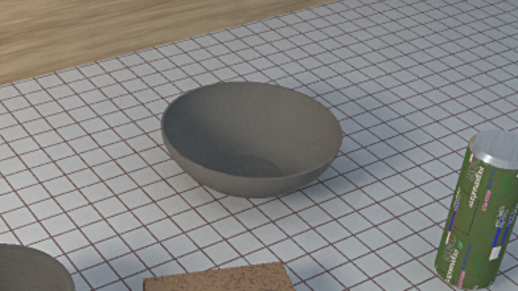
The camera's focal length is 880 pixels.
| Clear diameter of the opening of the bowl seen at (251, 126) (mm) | 168 |
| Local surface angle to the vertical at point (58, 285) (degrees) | 11 |
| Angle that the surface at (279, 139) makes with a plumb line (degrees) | 52 |
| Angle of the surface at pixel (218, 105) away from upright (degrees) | 33 |
